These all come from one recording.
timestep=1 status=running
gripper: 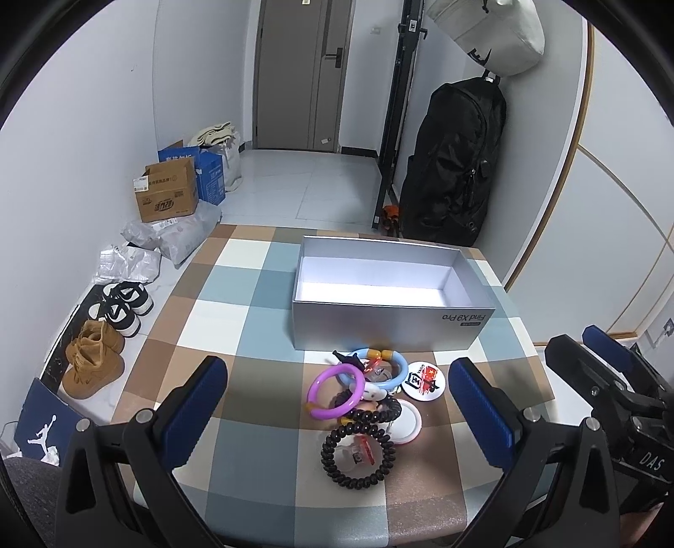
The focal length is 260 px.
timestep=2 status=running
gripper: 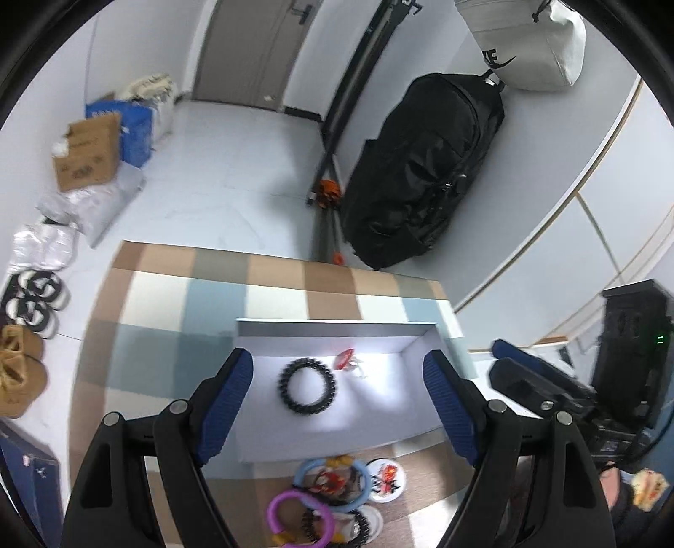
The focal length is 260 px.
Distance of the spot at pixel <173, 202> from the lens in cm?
About 83.9 centimetres from the camera.
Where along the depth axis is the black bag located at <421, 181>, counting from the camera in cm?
40.5 centimetres from the camera.
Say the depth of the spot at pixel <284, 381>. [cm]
Roughly 20.8 centimetres.
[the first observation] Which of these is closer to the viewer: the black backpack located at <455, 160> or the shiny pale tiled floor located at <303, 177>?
I'd say the black backpack.
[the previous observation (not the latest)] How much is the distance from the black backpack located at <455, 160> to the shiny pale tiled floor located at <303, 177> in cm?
Around 144.2 centimetres.
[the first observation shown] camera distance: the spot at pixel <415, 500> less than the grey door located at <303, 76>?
yes
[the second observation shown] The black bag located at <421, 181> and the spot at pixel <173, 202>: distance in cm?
About 91.3 centimetres.
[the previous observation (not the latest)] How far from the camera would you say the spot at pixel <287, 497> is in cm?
Its depth is about 13.4 centimetres.
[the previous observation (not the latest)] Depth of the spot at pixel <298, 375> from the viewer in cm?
21.2 centimetres from the camera.
